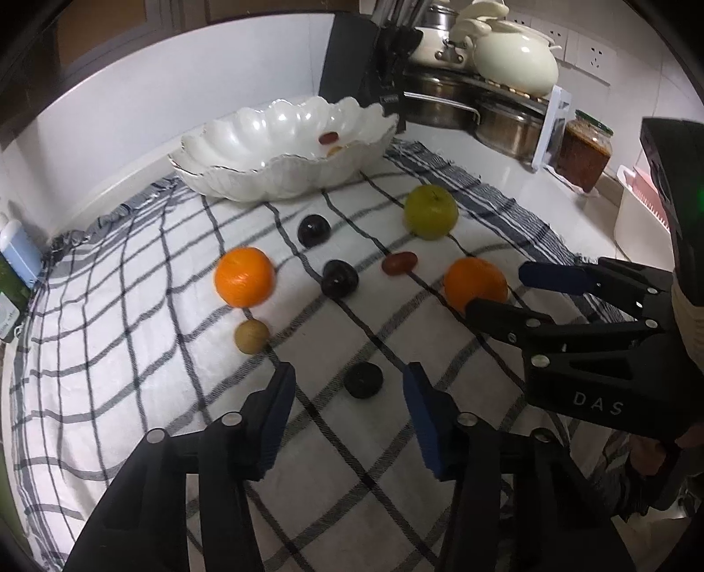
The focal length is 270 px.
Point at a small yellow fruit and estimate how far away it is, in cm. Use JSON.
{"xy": [253, 332], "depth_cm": 15.9}
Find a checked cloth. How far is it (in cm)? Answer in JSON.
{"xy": [126, 346], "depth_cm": 16.9}
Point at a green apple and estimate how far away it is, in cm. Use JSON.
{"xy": [431, 213], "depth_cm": 20.4}
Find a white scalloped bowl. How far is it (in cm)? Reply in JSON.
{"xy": [247, 155], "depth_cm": 34.1}
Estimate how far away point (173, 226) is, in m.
0.259
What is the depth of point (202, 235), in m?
0.245
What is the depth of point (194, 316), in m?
0.186
